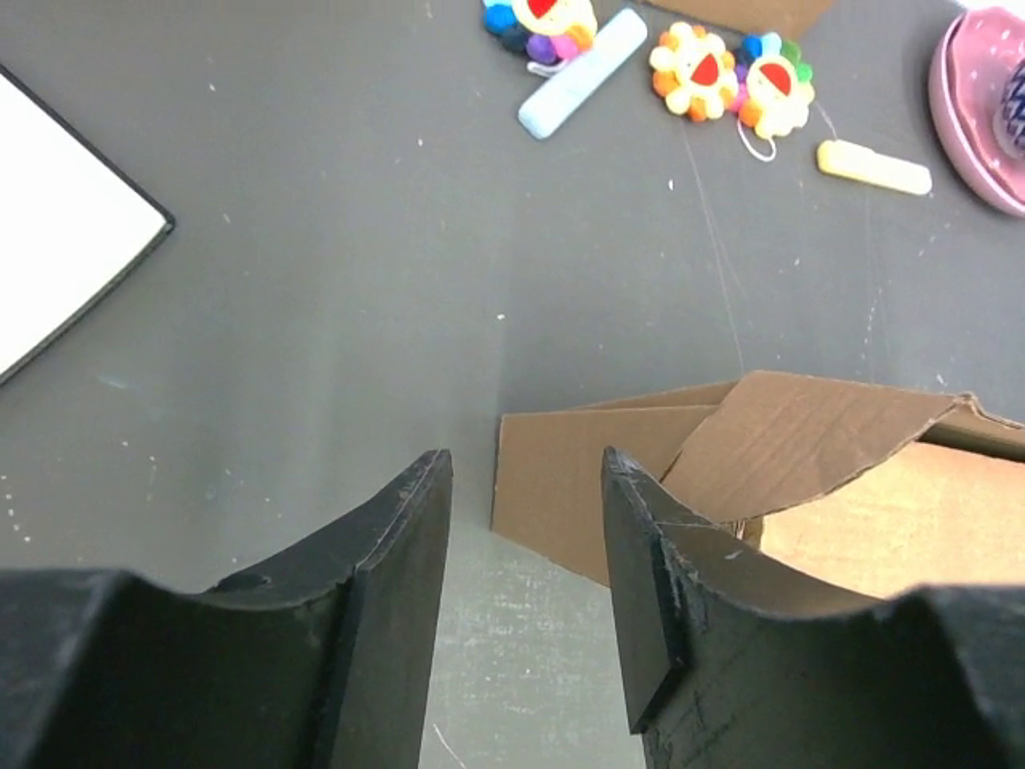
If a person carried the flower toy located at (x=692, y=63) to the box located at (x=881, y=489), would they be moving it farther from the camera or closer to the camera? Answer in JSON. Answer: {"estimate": "closer"}
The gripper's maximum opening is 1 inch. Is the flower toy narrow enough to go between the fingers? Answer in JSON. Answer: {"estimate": false}
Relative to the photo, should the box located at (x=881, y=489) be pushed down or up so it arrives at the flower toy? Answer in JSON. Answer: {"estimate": "up"}
